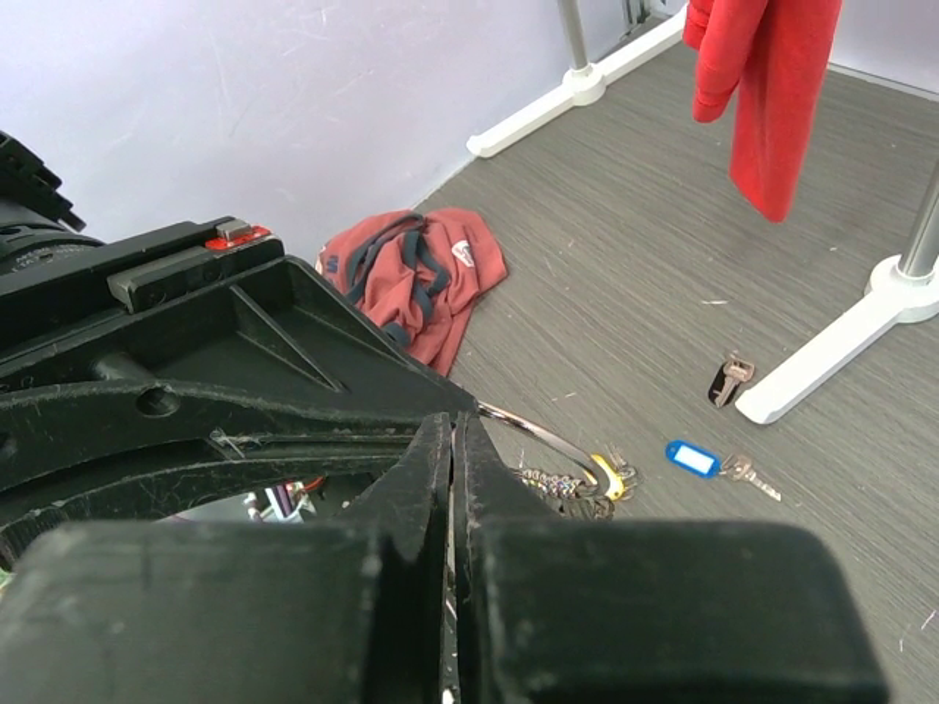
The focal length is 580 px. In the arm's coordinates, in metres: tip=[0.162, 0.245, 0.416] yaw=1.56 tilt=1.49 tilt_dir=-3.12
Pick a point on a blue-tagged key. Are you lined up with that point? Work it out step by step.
Blue-tagged key: pixel (696, 461)
Spot straight below the gripper: (638, 650)
Offset right in the picture ≈ 0.075 m
Offset up in the picture ≈ 0.147 m
Picture right, in the arm's axes = (cos(yaw), sin(yaw)) = (cos(1.56), sin(1.56)) = (0.011, 1.000)
Picture up, in the arm's axes = (-sin(yaw), cos(yaw)) = (-1.000, 0.011)
Move = offset right × picture right + offset up × picture up = 0.075 × (0.011, 1.000) + 0.147 × (-1.000, 0.011) = (-0.146, 0.077) m
Goal = tip + move = (0.162, 0.245) + (-0.146, 0.077) = (0.016, 0.322) m
Distance to move = √((-0.146)² + 0.077²) = 0.165 m
Lined up (within 0.02 m)? 0.165 ≥ 0.02, so no
